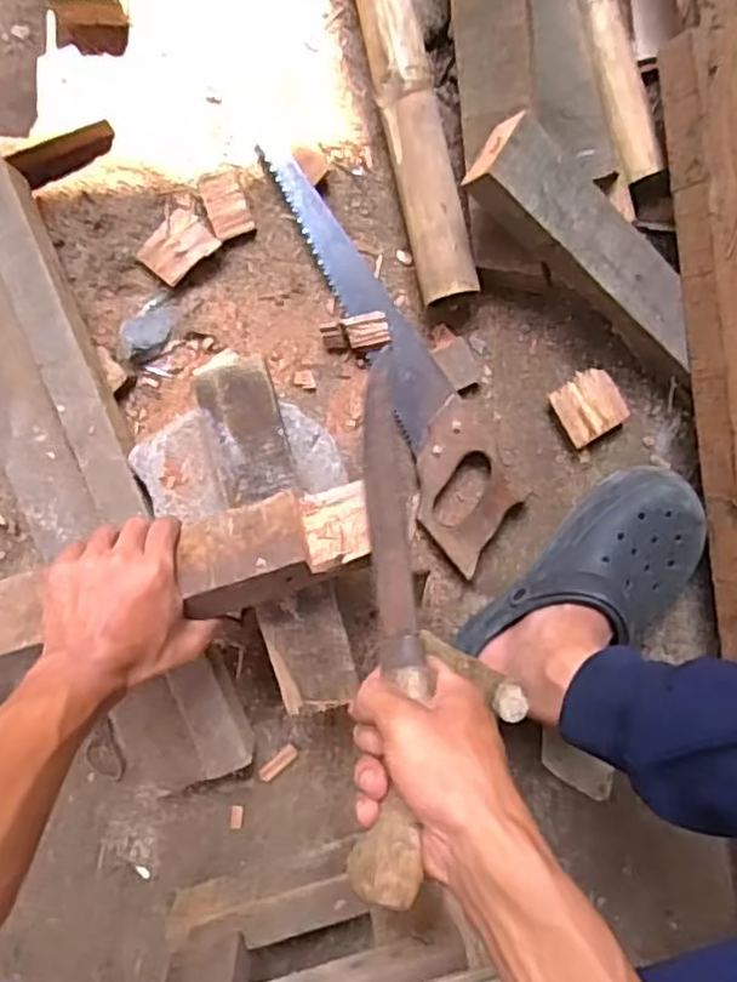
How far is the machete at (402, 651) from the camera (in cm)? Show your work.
Edges: (388, 348), (370, 905)
Physical span ≈ 34.7 cm
Span in pixels = √((388 - 370)² + (905 - 348)²) = 557 px
Focal length ≈ 760 px
Depth = focal length · physical span / span in pixels = 760 · 34.7 / 557 = 47.3 cm
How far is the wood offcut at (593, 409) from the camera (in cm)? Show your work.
Edges: (559, 424), (618, 387)
Physical span ≈ 6.4 cm
Span in pixels = √((618 - 559)² + (424 - 387)²) = 70 px
Depth = focal length · physical span / span in pixels = 760 · 6.4 / 70 = 69.5 cm
